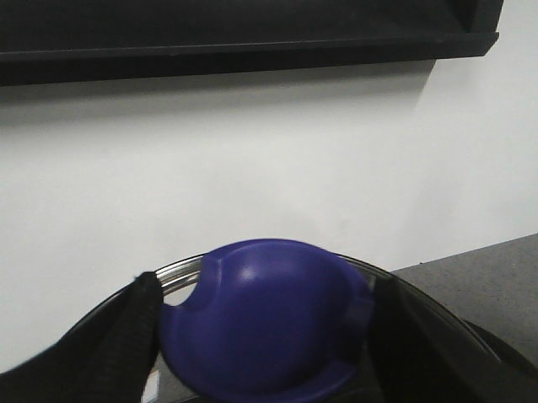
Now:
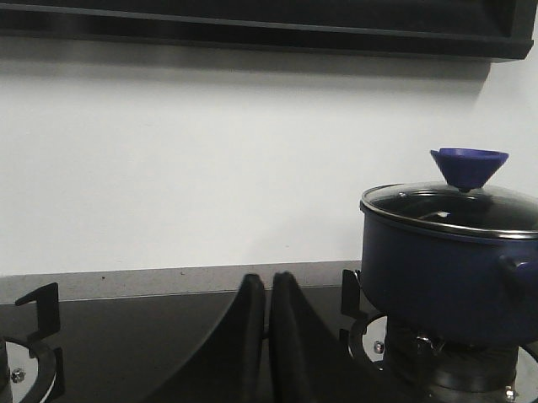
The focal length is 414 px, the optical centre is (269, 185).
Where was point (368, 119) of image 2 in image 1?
[286, 139]
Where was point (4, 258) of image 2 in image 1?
out of view
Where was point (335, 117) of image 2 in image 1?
[242, 143]
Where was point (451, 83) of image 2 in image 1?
[390, 79]
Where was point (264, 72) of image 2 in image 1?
[130, 96]
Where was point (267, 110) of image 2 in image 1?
[144, 148]
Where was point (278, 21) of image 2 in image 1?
[134, 37]
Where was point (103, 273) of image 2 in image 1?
out of view
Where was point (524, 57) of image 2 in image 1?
[483, 54]
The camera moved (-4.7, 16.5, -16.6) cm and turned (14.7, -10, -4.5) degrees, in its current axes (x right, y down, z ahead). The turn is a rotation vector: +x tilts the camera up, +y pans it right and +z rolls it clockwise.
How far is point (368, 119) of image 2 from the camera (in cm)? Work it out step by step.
Same point in image 1: (286, 139)
Lens distortion: small
Without the rotation = (286, 139) rotated by (-14.7, 10, 4.5) degrees = (360, 251)
Parallax in y = 251 - 119 = 132 px
Pixels from centre = 251 - 185 = 66 px
Depth = (focal length * move down - pixels from centre * move ahead) / parallax = (414 * 16.5 - 66 * (-16.6)) / 132 = (6831 - (-1095.6)) / 132 = 7926.6 / 132 = 60.1 cm
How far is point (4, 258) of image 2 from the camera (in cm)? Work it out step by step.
Same point in image 1: out of view, so can't triangulate
Depth ≈ 54.9 cm
